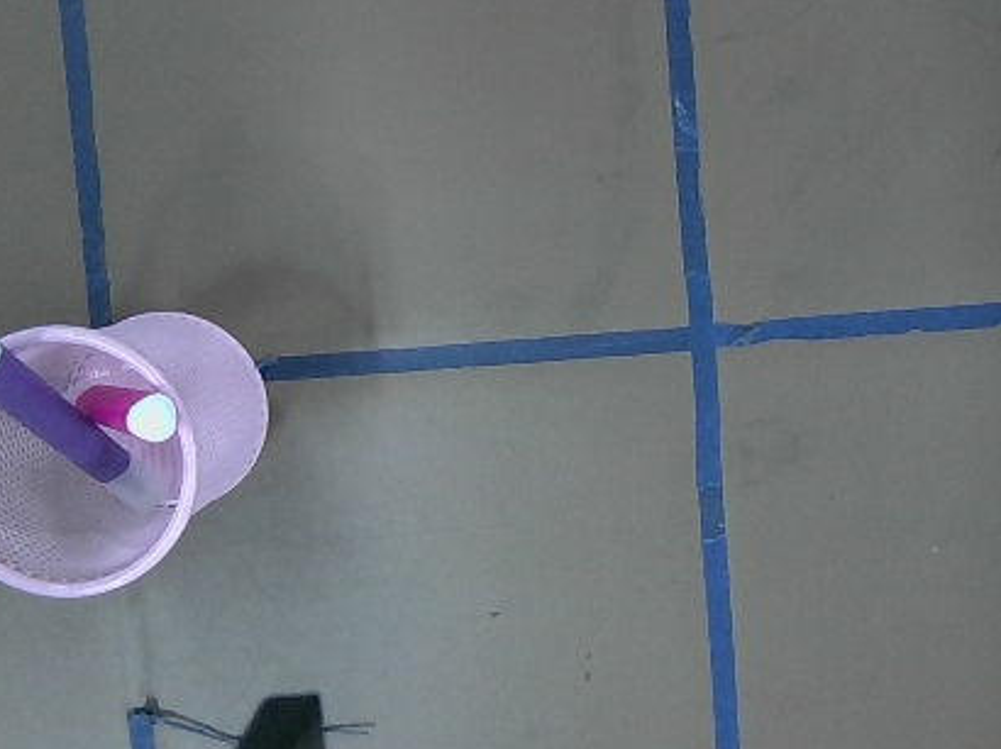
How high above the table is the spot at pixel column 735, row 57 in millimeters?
0

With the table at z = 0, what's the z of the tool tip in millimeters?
307

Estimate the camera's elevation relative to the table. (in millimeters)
463

